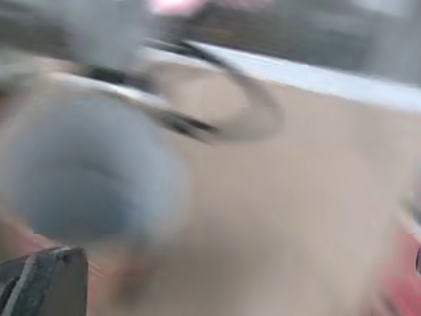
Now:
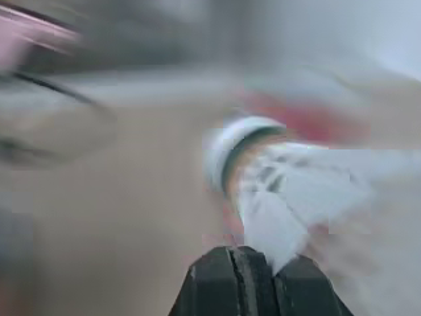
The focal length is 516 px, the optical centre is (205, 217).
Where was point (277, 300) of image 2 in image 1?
on the gripper
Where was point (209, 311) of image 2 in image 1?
on the gripper
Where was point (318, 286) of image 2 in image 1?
on the gripper
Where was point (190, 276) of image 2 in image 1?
on the gripper
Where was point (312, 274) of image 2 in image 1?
on the gripper
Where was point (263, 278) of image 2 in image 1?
on the gripper
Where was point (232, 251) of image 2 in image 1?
on the gripper
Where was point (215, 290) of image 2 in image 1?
on the gripper
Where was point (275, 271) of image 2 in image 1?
on the gripper
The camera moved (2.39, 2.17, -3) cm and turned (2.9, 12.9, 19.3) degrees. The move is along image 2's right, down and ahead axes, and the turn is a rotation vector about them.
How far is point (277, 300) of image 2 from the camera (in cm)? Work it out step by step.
Match in image 1: it moves with the camera, so can't triangulate
Depth ~ 7.3 cm
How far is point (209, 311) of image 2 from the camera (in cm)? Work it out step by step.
Match in image 1: it moves with the camera, so can't triangulate
Depth ~ 6.9 cm
